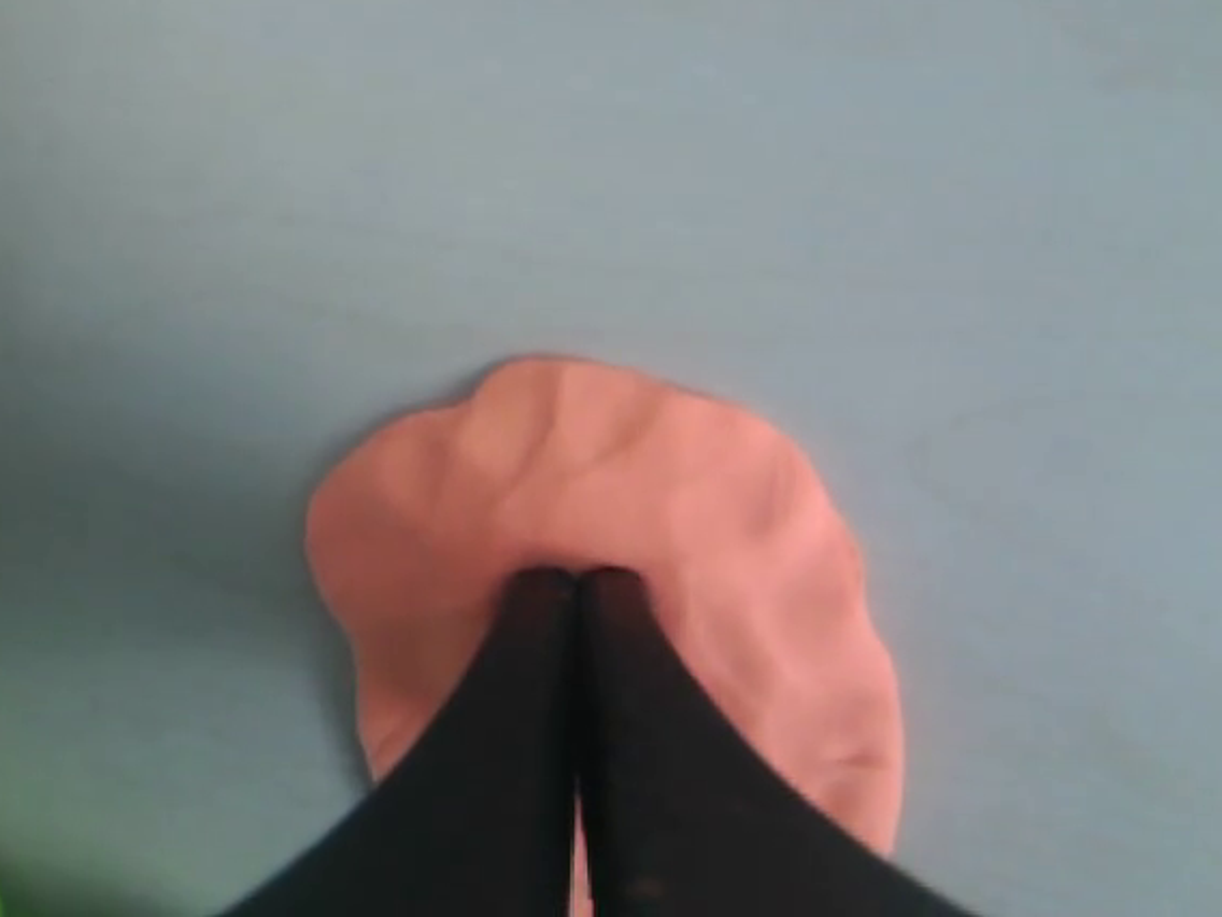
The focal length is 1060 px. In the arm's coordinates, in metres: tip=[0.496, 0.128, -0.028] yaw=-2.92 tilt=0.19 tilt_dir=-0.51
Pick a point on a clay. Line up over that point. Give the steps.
Clay: pixel (573, 463)
Where the gripper would land: (580, 656)
Error right in the picture ≈ -0.001 m
Error up in the picture ≈ 0.024 m
Picture right, in the arm's axes = (cos(yaw), sin(yaw)) = (cos(-2.92), sin(-2.92)) = (-0.976, -0.220)
Picture up, in the arm's axes = (-sin(yaw), cos(yaw)) = (0.220, -0.976)
Move = error right × picture right + error up × picture up = -0.001 × (-0.976, -0.220) + 0.024 × (0.220, -0.976) = (0.006, -0.023) m
Target = tip + move = (0.496, 0.128) + (0.006, -0.023) = (0.502, 0.105) m
Length of the move = √(0.006² + (-0.023)²) = 0.024 m
Lined up already (within 0.02 m)? 0.024 ≥ 0.02, so no
